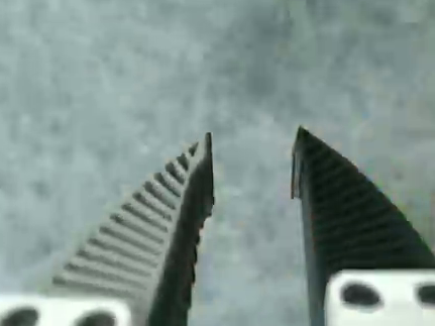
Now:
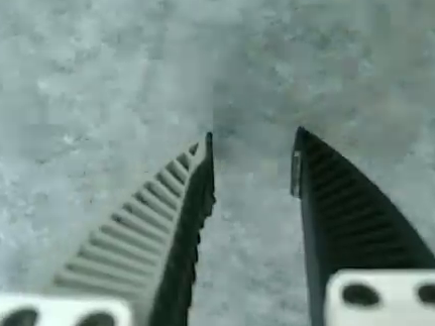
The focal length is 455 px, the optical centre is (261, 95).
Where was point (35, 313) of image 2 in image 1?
on the gripper
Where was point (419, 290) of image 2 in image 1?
on the gripper
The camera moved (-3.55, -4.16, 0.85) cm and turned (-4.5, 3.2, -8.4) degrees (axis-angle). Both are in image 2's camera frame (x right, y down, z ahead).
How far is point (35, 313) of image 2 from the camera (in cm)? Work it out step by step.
In image 1: it moves with the camera, so can't triangulate
Depth by eye ~ 7.0 cm
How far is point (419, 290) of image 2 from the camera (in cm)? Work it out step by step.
In image 1: it moves with the camera, so can't triangulate
Depth by eye ~ 7.5 cm
